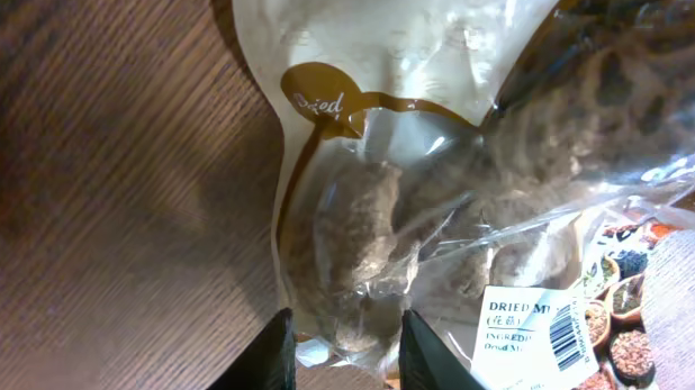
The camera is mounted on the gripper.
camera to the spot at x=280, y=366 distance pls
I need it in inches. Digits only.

3.0

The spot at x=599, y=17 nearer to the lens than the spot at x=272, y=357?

no

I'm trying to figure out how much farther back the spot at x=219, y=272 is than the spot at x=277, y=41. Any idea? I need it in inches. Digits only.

1.1

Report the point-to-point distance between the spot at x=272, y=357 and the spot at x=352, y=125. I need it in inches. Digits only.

2.4

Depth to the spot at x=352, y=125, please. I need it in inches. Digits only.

3.9

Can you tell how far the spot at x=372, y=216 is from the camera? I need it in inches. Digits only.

3.8

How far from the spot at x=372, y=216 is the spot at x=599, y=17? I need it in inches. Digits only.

3.2

